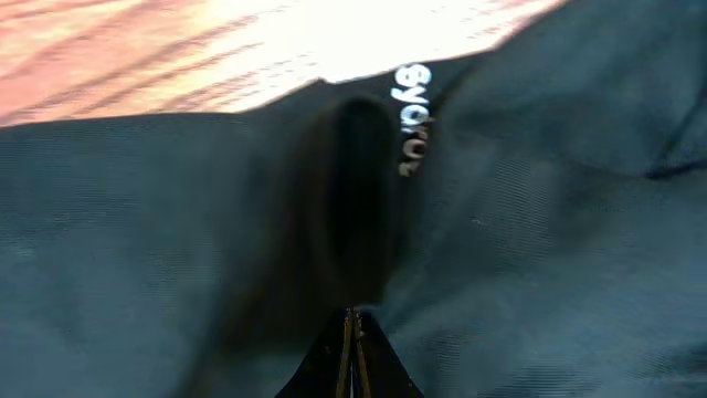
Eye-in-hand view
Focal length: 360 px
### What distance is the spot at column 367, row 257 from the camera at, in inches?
~5.6 in

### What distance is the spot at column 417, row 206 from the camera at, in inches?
~5.2 in

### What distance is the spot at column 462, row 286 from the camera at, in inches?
~5.0 in

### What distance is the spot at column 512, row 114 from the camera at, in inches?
~5.5 in

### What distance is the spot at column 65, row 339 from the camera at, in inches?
~5.9 in

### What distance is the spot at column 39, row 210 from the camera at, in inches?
~5.8 in

